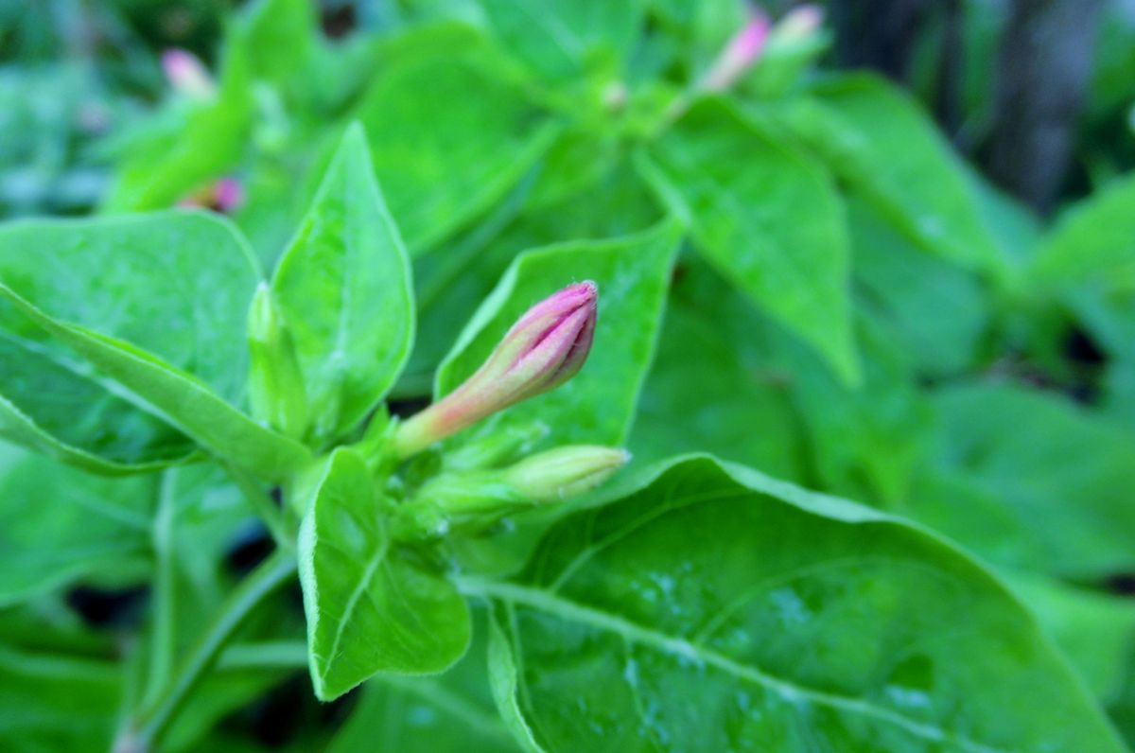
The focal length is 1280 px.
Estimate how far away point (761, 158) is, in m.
0.227
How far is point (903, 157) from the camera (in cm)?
28.1
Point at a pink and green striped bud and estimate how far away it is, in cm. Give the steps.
Pixel: (513, 368)
Edge pixels: (399, 457), (597, 298)
Span in the image = √((597 - 399)² + (457 - 298)²) = 254 px
Real span ≈ 2.8 cm
Depth = focal length × real span / span in the image = 1280 × 2.8 / 254 = 14.1 cm
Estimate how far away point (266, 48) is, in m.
0.283
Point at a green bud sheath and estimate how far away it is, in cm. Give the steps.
Pixel: (273, 369)
Edge pixels: (260, 283), (288, 435)
Span in the image = √((288 - 260)² + (435 - 283)²) = 155 px
Real span ≈ 1.8 cm
Depth = focal length × real span / span in the image = 1280 × 1.8 / 155 = 14.9 cm
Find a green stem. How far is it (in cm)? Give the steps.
Pixel: (163, 589)
Edge pixels: (151, 703), (166, 471)
Span in the image = √((166 - 151)² + (703 - 471)²) = 232 px
Real span ≈ 3.8 cm
Depth = focal length × real span / span in the image = 1280 × 3.8 / 232 = 21.0 cm
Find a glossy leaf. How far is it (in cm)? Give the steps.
Pixel: (347, 293)
Edge pixels: (345, 431), (354, 125)
Span in the image = √((354 - 345)² + (431 - 125)²) = 306 px
Real span ≈ 3.9 cm
Depth = focal length × real span / span in the image = 1280 × 3.9 / 306 = 16.3 cm
